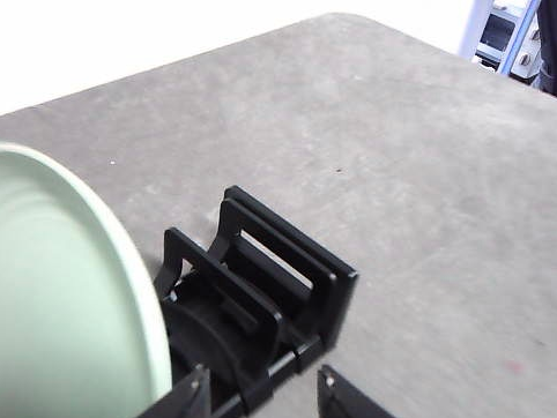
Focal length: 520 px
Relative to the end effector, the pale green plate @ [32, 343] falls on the left.
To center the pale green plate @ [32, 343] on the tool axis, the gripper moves 4.4 inches left and 1.8 inches down.
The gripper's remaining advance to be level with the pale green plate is 4.4 inches.
